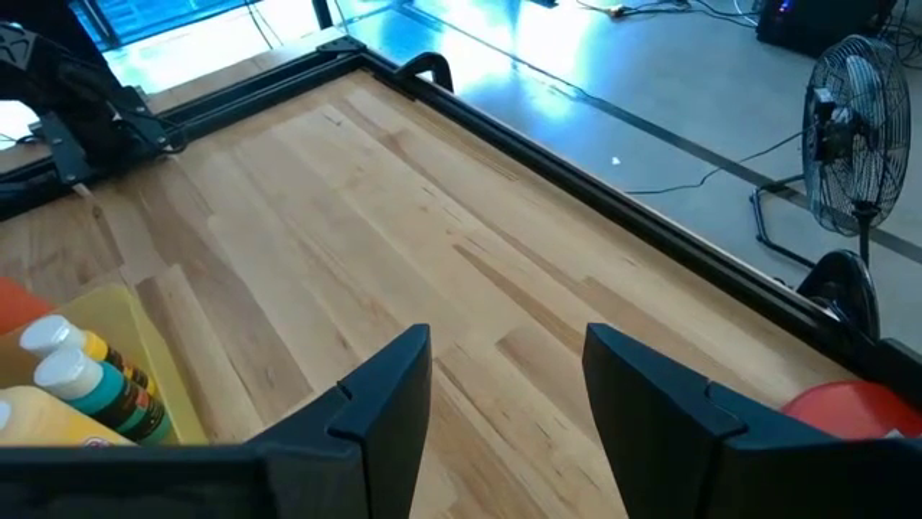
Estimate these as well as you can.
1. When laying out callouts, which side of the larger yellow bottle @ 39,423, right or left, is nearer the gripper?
right
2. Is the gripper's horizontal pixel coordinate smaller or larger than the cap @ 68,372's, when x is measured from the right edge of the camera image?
smaller
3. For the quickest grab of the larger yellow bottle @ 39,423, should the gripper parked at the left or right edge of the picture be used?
left
